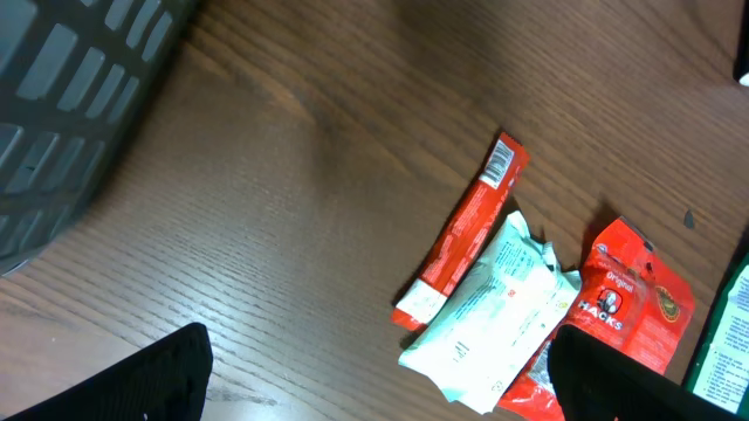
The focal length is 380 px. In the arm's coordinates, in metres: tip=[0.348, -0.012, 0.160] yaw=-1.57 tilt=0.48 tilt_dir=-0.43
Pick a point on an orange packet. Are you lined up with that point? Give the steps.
Orange packet: at (633, 308)
Where the gripper would land: (322, 255)
Error right in the picture ≈ 0.219 m
Error up in the picture ≈ -0.037 m
Picture right, in the arm's axes = (cos(yaw), sin(yaw)) = (cos(-1.57), sin(-1.57)) = (0.001, -1.000)
Picture up, in the arm's axes = (-sin(yaw), cos(yaw)) = (1.000, 0.001)
Move = error right × picture right + error up × picture up = 0.219 × (0.001, -1.000) + (-0.037) × (1.000, 0.001) = (-0.037, -0.219) m
Target = tip + move = (0.348, -0.012) + (-0.037, -0.219) = (0.311, -0.231) m
Length of the move = √((-0.037)² + (-0.219)²) = 0.222 m
Lined up (within 0.02 m)? 0.222 ≥ 0.02, so no
